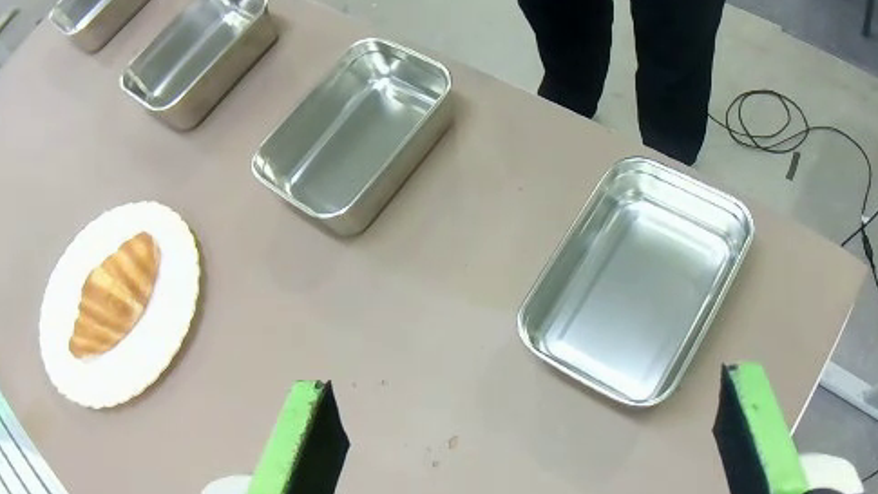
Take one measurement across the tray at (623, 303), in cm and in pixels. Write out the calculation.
Real span: about 13.2 cm
Edges: (563, 242), (713, 319)
Apparent span = sqrt((713 - 563)^2 + (319 - 242)^2) = 169 px
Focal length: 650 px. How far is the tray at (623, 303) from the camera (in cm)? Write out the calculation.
Depth = focal length * real span / apparent span = 650 * 13.2 / 169 = 50.8 cm
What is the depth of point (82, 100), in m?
0.739
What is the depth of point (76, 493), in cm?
51.3
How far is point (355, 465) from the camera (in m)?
0.497
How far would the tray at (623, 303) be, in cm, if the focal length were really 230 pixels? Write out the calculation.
Depth = focal length * real span / apparent span = 230 * 13.2 / 169 = 18.0 cm
